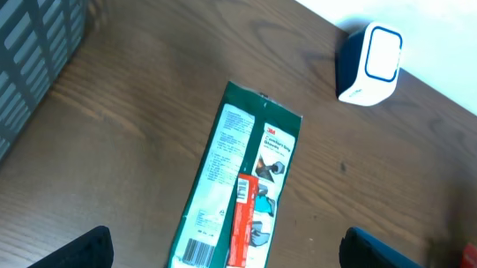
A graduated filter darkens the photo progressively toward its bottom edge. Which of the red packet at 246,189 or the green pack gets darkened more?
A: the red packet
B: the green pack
A: the red packet
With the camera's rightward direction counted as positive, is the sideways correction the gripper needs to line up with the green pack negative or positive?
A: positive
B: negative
A: positive
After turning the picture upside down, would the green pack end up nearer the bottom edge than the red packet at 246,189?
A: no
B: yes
B: yes
